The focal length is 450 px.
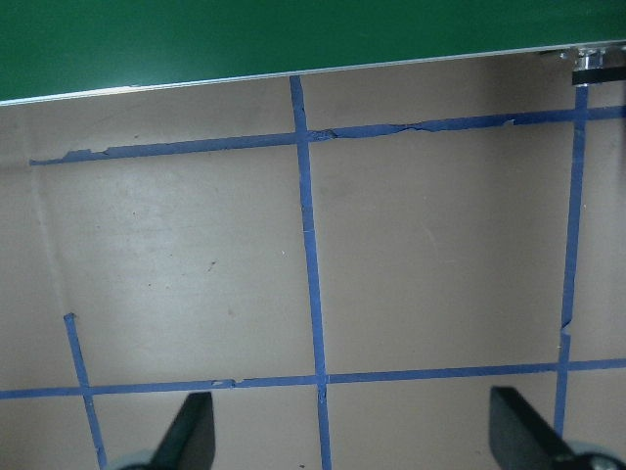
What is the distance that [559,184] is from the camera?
404 mm

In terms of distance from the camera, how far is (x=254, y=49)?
12.38 inches

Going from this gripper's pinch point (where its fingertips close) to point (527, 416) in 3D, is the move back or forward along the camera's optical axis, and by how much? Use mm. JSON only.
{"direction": "back", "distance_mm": 37}

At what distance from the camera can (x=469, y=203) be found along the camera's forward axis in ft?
1.35

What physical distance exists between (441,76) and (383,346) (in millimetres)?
256

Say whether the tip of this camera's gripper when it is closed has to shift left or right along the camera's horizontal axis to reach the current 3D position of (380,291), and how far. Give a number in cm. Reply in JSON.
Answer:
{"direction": "right", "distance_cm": 5.2}

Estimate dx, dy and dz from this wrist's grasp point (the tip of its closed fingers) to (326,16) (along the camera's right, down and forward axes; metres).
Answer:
(-0.004, -0.206, 0.148)

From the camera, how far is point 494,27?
0.30 m

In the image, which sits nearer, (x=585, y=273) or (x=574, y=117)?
(x=574, y=117)

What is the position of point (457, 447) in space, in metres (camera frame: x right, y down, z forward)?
(0.150, 0.225, 0.481)

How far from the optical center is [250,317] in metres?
0.45

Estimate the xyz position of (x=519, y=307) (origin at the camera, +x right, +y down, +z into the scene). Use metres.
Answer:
(0.197, 0.070, 0.436)

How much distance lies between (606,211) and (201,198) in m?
0.37

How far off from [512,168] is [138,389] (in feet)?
1.41

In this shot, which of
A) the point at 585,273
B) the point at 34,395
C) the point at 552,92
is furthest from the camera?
the point at 34,395

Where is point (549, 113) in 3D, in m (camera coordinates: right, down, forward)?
(0.200, -0.104, 0.388)

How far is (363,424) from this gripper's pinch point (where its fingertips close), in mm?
350

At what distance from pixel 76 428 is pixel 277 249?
305 millimetres

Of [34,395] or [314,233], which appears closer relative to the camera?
[314,233]

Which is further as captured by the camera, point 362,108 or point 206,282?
point 206,282

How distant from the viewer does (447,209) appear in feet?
1.36

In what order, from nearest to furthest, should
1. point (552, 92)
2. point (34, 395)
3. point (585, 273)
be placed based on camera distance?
point (552, 92) < point (585, 273) < point (34, 395)

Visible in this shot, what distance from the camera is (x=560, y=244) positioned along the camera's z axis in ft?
1.37

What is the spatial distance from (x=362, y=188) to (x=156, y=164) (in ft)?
0.61

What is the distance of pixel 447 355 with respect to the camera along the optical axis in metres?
0.45

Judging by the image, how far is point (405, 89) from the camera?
38.7cm

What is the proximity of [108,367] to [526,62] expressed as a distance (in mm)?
491
